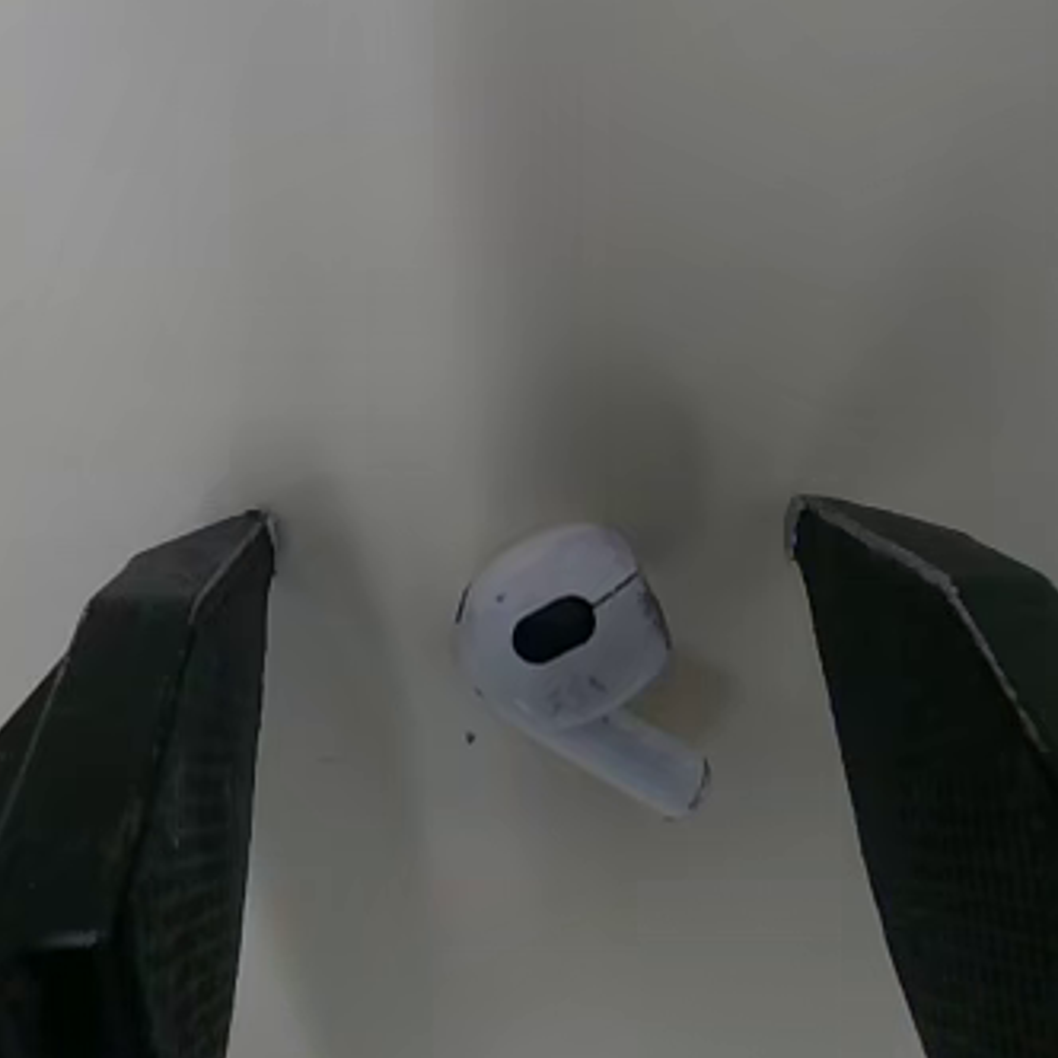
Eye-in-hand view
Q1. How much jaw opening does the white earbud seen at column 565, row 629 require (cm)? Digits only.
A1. 1.4

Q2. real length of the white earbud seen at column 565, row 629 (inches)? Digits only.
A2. 1.0

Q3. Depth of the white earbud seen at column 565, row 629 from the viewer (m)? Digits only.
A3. 0.099

